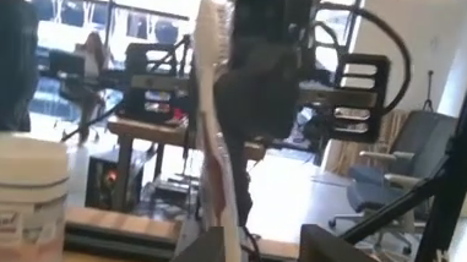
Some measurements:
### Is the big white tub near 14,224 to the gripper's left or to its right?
Left for the big white tub near 14,224.

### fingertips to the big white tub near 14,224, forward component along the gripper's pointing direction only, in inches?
About 10.4 in along the axis.

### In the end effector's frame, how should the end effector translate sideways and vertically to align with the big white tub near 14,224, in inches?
Move the gripper 9.2 in to the left and 5.5 in down.

